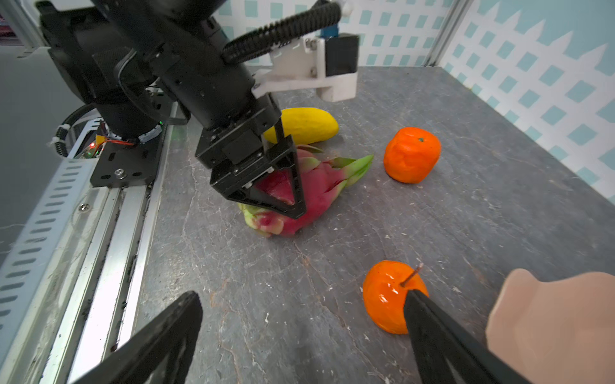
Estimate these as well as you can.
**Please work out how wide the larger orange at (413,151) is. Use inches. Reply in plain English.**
Around 2.6 inches across.

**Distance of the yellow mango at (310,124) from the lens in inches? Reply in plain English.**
Estimated at 13.2 inches.

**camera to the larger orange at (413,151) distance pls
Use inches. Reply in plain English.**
That's 11.6 inches.

